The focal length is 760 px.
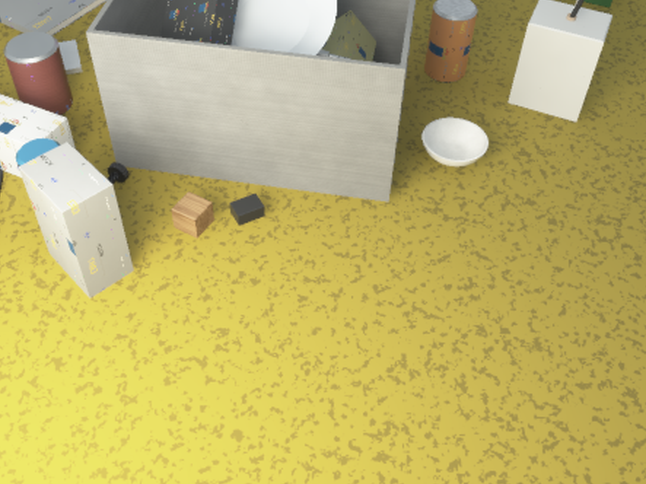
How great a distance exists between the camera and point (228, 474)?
77.5 centimetres

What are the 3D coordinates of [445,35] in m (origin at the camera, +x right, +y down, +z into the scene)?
(0.183, -0.309, 1.123)

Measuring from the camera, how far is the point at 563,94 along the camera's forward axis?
1110 mm

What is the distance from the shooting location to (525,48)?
1.082m

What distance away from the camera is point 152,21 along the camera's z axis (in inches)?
42.66

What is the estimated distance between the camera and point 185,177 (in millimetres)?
1042

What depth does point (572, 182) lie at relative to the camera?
105.4cm

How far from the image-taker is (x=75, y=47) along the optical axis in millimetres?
1214

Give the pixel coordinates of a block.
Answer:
[247,209]

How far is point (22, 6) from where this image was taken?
1.281 meters

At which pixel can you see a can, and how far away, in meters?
(38, 72), 1.044 meters

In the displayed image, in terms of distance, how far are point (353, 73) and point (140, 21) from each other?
0.353m

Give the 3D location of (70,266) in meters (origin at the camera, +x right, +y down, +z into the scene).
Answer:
(-0.295, 0.028, 0.894)
